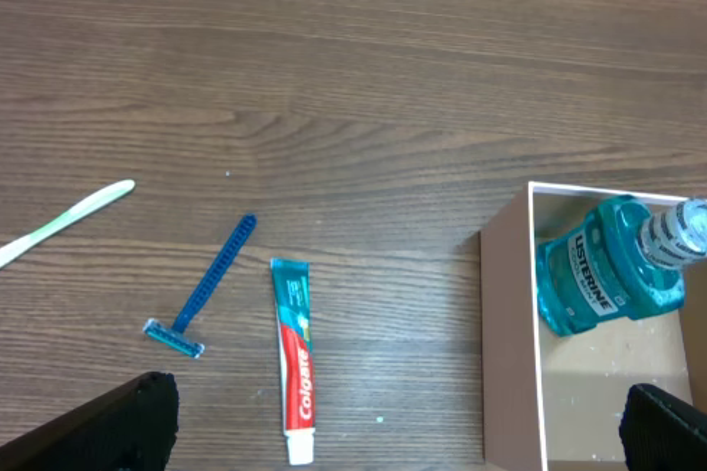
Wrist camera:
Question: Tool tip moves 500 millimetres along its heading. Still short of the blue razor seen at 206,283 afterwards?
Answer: No

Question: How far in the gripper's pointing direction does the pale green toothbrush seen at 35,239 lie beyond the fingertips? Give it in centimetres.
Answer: 23.6 centimetres

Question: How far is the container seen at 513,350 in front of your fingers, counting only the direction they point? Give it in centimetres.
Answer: 17.4 centimetres

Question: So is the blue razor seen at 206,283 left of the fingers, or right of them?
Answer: Left

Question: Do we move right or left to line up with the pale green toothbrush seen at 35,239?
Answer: Left

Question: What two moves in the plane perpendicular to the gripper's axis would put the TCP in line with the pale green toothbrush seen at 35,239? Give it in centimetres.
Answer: Left: 27.0 centimetres, down: 8.3 centimetres

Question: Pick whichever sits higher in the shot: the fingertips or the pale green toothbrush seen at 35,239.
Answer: The pale green toothbrush seen at 35,239

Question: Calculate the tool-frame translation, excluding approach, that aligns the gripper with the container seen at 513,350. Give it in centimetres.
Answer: Right: 7.7 centimetres, down: 13.3 centimetres

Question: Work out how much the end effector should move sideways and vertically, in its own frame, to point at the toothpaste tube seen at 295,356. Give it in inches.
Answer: Left: 2.8 inches, down: 6.0 inches

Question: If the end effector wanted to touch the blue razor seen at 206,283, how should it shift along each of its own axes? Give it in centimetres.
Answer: Left: 14.5 centimetres, down: 11.7 centimetres, forward: 23.1 centimetres

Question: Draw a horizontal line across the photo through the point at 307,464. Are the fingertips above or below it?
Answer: Above

